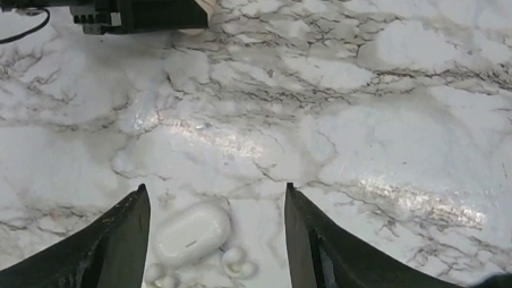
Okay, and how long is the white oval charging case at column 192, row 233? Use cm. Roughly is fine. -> I'd guess 7cm.
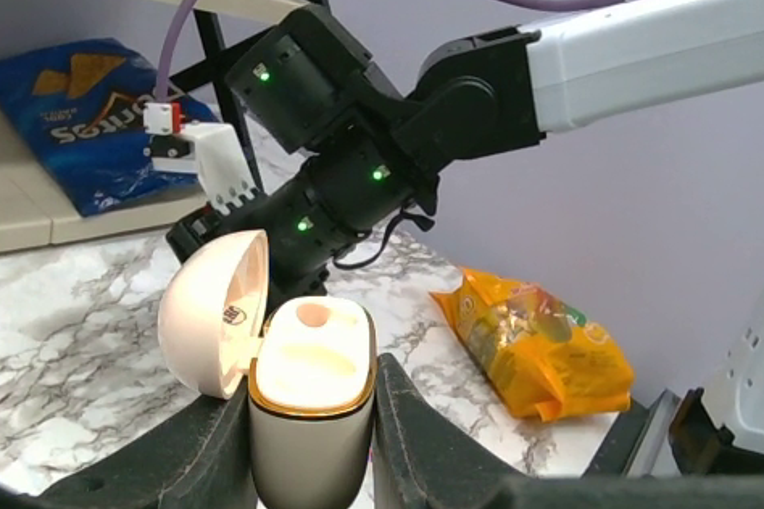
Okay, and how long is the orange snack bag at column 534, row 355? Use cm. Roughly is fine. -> I'd guess 17cm.
